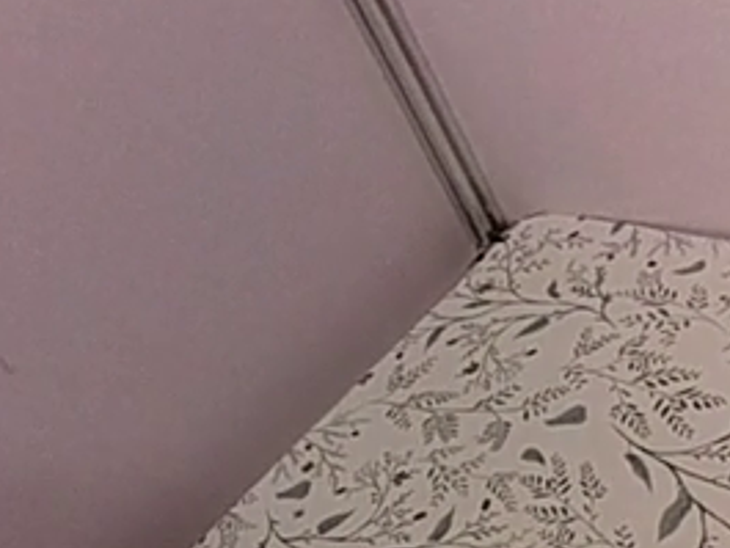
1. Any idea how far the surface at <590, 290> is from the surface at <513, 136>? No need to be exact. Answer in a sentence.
From the surface at <590, 290> to the surface at <513, 136> it is 171mm.
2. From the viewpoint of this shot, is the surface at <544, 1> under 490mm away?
No.
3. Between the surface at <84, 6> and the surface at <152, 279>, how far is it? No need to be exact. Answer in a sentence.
A straight line from the surface at <152, 279> to the surface at <84, 6> would be 225mm long.
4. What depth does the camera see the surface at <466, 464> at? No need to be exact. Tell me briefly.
The depth of the surface at <466, 464> is 656mm.
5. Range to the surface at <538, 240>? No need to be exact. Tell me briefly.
The surface at <538, 240> sits 847mm from the camera.
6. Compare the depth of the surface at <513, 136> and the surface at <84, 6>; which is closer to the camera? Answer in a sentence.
Of the two, the surface at <513, 136> and the surface at <84, 6>, the one nearest the camera is the surface at <84, 6>.
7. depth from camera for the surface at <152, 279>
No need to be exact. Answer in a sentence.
The camera sees the surface at <152, 279> at a depth of 754mm.
